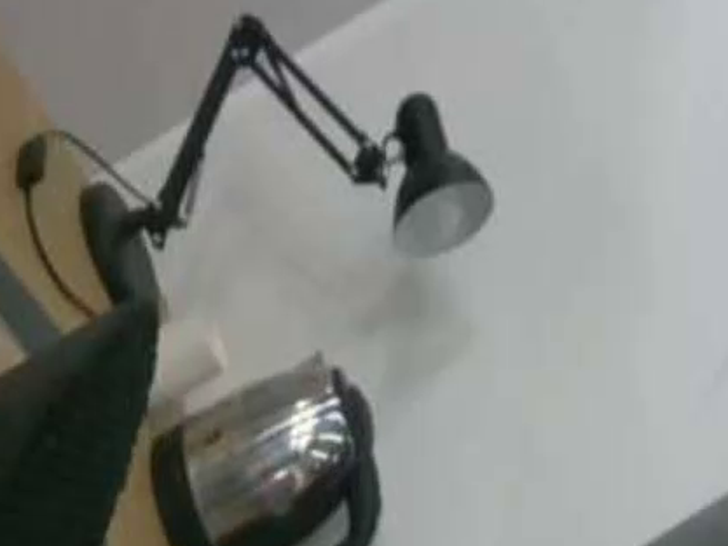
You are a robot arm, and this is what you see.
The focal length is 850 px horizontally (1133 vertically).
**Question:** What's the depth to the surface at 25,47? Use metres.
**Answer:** 1.395 meters

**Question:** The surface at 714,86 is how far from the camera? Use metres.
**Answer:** 1.159 meters

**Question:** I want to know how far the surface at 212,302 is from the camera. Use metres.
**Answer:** 1.273 meters

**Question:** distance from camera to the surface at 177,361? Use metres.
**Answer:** 0.978 meters

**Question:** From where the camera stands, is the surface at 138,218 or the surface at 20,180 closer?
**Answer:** the surface at 20,180

